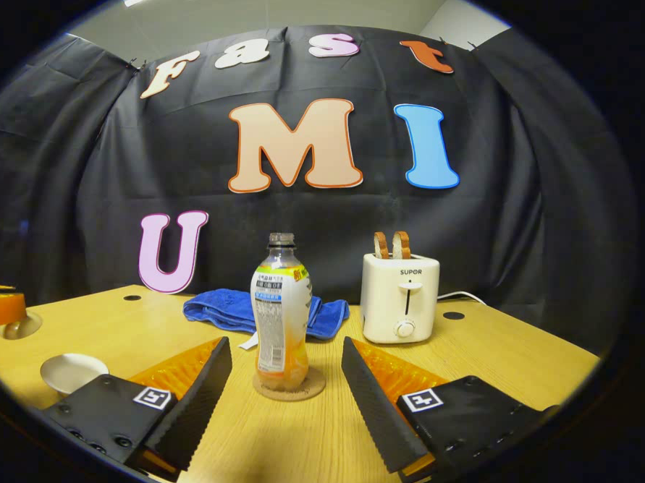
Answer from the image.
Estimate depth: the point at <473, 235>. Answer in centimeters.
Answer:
about 56.5 cm
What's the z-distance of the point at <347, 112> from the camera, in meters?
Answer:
about 0.582 m
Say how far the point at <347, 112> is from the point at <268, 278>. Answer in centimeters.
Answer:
about 61.5 cm
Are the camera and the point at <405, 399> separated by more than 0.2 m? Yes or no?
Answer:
no
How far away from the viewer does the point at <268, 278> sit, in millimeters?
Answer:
about 215 mm
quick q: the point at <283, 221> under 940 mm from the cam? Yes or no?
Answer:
yes
